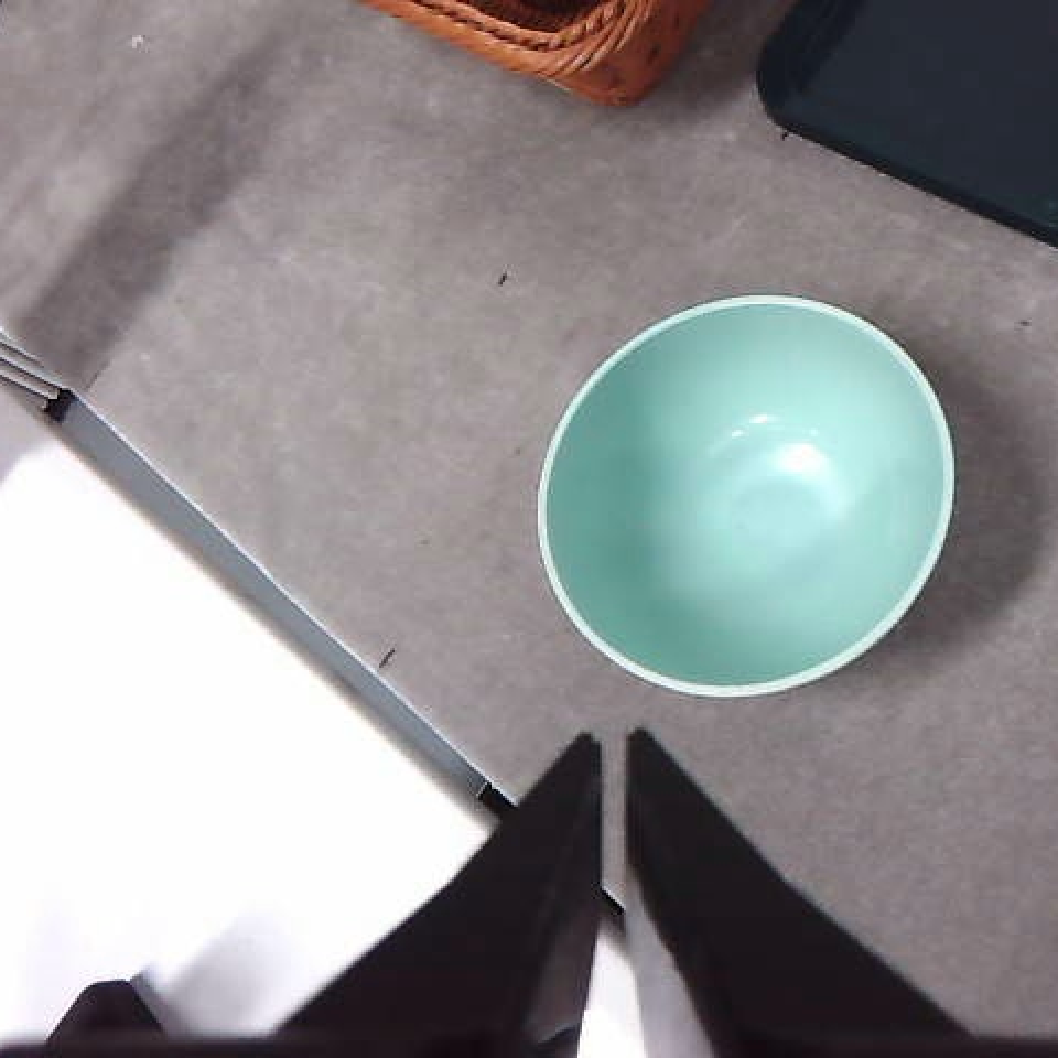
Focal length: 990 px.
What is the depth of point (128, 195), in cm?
49.5
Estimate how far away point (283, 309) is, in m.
0.437
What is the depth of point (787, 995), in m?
0.070
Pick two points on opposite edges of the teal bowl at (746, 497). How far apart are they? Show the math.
Actual size ≈ 12.4 cm
Edge pixels: (595, 646), (896, 345)
Apparent size = √((896 − 595)² + (646 − 345)²) = 426 px
